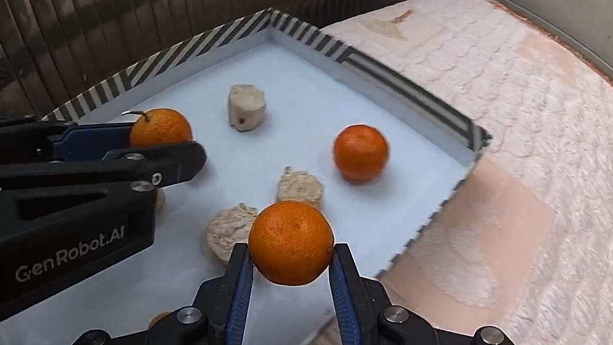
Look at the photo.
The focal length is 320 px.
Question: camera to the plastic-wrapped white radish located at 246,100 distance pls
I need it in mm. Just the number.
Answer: 212

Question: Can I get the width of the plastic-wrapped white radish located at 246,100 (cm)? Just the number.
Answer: 2.5

